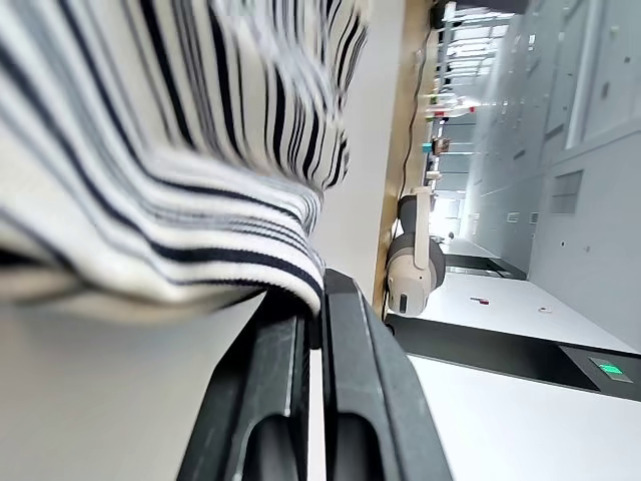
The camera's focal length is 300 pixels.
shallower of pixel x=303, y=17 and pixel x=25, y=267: Pixel x=25, y=267.
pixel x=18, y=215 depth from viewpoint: 0.060 m.
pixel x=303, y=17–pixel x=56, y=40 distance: 0.081 m.
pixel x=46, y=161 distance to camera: 0.064 m.
